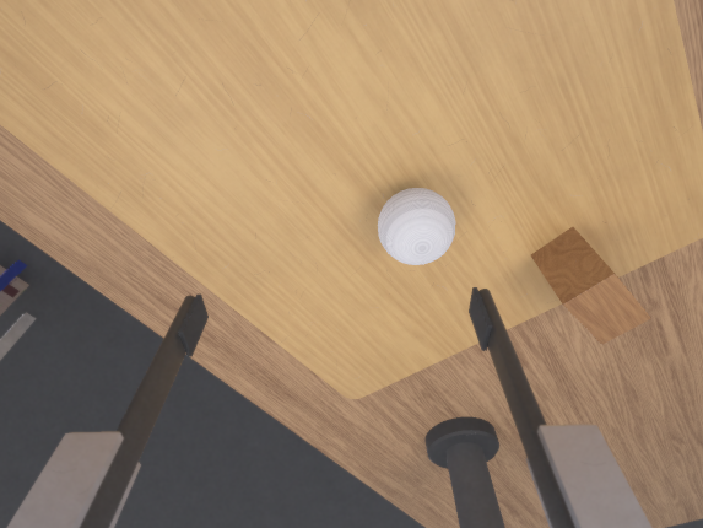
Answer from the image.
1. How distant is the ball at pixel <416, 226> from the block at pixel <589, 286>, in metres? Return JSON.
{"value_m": 0.137}
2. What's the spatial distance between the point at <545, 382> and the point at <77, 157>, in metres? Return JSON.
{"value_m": 0.496}
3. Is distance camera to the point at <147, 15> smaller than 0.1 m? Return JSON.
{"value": false}
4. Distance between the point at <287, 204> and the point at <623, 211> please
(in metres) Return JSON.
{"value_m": 0.272}
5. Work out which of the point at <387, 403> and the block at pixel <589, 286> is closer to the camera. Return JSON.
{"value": "block at pixel <589, 286>"}
